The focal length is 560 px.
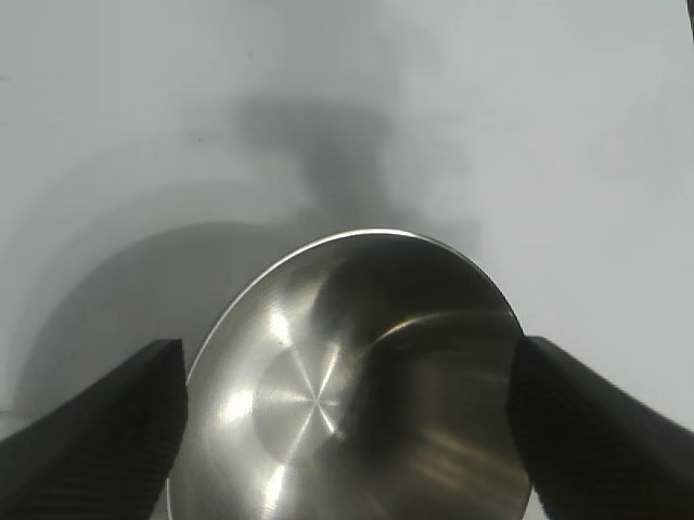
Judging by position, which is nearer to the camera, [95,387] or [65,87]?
[95,387]

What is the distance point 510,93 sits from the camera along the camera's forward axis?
453 millimetres

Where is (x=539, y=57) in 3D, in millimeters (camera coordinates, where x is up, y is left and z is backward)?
(155, -153, -466)

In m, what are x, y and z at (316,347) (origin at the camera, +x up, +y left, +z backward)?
(-0.065, 0.024, -0.357)

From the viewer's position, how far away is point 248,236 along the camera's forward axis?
371 mm

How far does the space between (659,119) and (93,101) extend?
18.48 inches

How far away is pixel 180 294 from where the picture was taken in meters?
0.351

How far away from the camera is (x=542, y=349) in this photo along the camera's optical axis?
0.366 feet

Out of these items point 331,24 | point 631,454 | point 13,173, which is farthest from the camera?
point 331,24

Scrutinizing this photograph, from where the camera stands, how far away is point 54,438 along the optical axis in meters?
0.081

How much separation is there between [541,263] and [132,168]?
312mm

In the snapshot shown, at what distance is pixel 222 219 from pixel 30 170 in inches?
4.31

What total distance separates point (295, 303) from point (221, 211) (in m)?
0.079

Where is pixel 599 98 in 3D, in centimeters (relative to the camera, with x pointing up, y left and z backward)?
(12.7, -21.0, -48.6)

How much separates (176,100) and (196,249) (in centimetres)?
9.5

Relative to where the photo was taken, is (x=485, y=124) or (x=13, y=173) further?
(x=485, y=124)

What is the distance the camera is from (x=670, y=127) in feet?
1.713

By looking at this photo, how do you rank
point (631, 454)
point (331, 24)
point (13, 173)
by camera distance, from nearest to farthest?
1. point (631, 454)
2. point (13, 173)
3. point (331, 24)

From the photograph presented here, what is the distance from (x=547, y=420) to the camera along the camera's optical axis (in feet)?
0.342

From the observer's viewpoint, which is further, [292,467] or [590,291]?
[590,291]

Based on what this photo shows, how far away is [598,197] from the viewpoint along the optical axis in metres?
0.480

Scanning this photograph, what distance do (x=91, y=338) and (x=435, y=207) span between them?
0.248 meters

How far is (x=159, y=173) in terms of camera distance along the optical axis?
348 millimetres
